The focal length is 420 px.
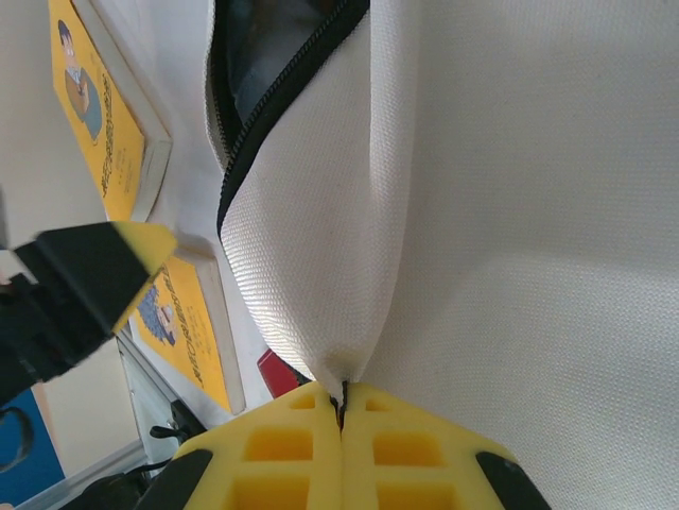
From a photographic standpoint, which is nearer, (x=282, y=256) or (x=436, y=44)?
(x=282, y=256)

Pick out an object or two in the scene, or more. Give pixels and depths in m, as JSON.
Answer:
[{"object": "black zipper", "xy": [286, 105], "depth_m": 0.108}]

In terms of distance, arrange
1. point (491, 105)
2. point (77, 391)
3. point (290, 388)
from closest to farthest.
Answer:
point (491, 105), point (290, 388), point (77, 391)

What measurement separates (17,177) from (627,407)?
615mm

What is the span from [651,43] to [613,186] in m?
0.037

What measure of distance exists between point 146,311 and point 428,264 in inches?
14.93

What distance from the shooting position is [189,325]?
1.203 ft

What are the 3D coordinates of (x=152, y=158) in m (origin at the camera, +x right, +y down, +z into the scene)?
(-0.144, -0.075, 0.323)

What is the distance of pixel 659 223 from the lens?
0.114m

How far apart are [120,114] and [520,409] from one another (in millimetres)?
339

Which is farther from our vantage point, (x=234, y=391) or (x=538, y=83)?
(x=234, y=391)

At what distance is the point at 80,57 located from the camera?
0.364 metres

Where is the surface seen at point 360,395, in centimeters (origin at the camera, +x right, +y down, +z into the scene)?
(0.5, 2.8, 8.3)

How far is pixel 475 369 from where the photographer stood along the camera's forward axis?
0.167 metres

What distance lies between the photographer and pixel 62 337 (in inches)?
8.25

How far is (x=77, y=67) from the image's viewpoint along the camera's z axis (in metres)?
0.377

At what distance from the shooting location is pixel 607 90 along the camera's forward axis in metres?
0.110

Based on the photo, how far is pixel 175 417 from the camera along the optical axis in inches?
20.33
